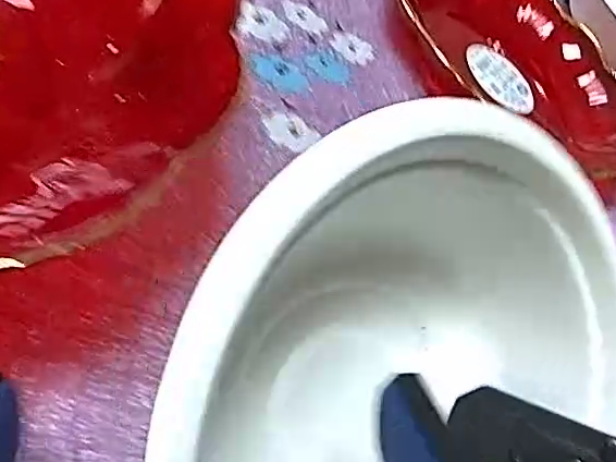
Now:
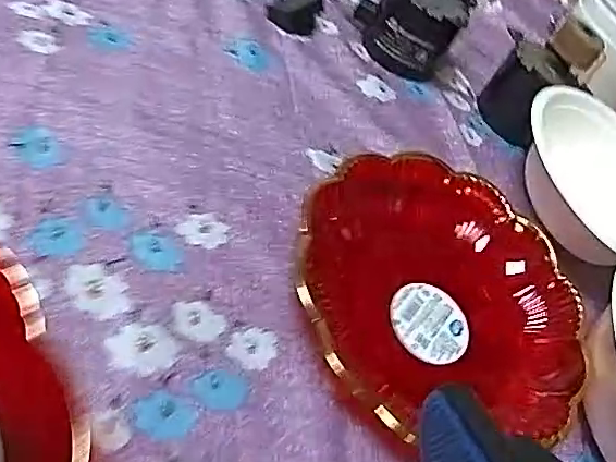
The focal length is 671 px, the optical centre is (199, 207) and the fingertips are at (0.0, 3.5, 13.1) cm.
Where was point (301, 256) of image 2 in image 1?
out of view
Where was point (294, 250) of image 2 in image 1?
out of view
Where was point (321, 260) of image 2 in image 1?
out of view
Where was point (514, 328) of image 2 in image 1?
[573, 99]
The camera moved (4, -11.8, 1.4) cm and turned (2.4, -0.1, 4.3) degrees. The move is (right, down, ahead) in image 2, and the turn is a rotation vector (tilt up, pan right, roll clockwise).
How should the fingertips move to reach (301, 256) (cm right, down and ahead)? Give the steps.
Match in image 1: out of view, so can't triangulate
Estimated depth ≈ 27.1 cm
Right of the camera = (x - centre x) * depth / focal length = (301 - 199) * 27.1 / 671 = 4.1 cm
Down from the camera = (y - centre y) * depth / focal length = (256 - 207) * 27.1 / 671 = 2.0 cm
Offset = (right, down, depth) - fingertips = (4.1, 2.0, 27.1) - (0.0, 3.5, 13.1) = (4.1, -1.5, 14.0) cm
Is that point where the fingertips would close? no
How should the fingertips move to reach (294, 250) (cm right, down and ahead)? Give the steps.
Match in image 1: out of view, so can't triangulate
Estimated depth ≈ 30.2 cm
Right of the camera = (x - centre x) * depth / focal length = (294 - 199) * 30.2 / 671 = 4.3 cm
Down from the camera = (y - centre y) * depth / focal length = (250 - 207) * 30.2 / 671 = 1.9 cm
Offset = (right, down, depth) - fingertips = (4.3, 1.9, 30.2) - (0.0, 3.5, 13.1) = (4.3, -1.6, 17.1) cm
Is that point where the fingertips would close? no
